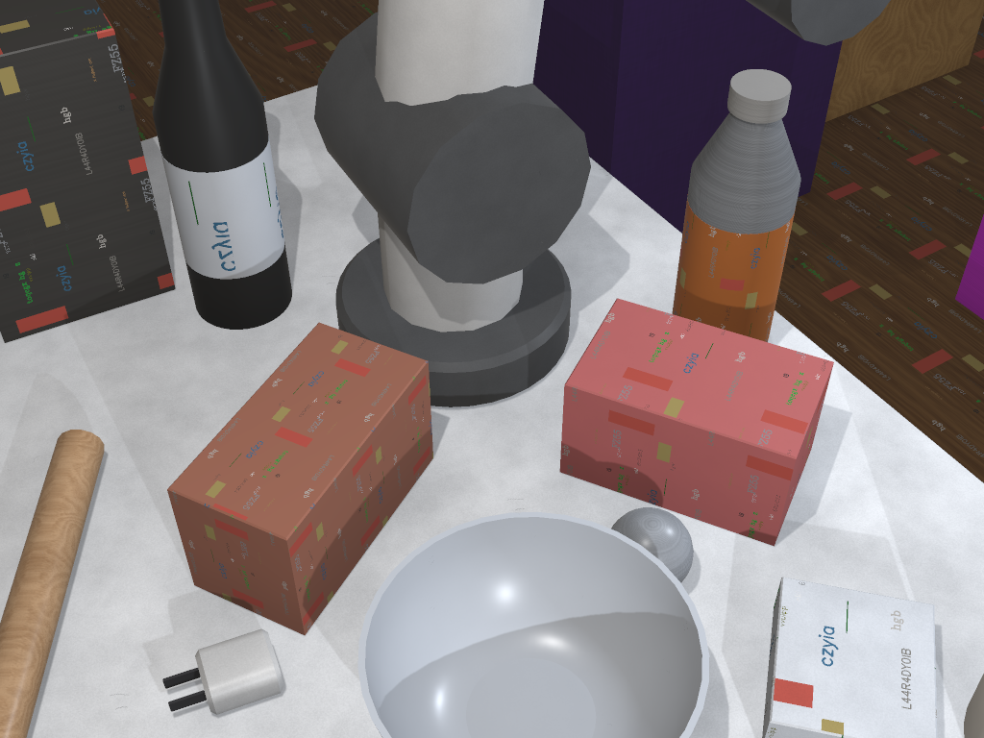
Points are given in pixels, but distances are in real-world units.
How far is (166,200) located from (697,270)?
38.0cm

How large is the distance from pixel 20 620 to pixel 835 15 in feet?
2.089

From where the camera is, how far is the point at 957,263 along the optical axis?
200.5cm

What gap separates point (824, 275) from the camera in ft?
6.512

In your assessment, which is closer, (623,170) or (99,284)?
(99,284)

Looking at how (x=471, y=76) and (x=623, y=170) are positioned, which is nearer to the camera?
(x=471, y=76)

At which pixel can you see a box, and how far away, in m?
[693, 418], 0.604 m

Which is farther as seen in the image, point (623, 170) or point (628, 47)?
point (623, 170)

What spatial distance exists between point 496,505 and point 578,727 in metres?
0.137

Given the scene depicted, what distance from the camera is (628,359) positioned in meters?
0.634

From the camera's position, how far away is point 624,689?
0.563 meters

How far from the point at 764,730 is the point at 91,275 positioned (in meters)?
0.463

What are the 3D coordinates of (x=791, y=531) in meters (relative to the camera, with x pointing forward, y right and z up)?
(0.640, 0.154, -0.084)

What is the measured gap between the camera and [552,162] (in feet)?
2.049

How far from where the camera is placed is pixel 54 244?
71.7 cm

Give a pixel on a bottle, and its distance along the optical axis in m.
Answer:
(740, 211), 0.638 m

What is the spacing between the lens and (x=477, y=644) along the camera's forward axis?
58.2 centimetres

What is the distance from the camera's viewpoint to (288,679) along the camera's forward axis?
1.896 ft

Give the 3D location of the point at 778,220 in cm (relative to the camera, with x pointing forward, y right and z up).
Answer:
(64.6, 15.0, 7.7)
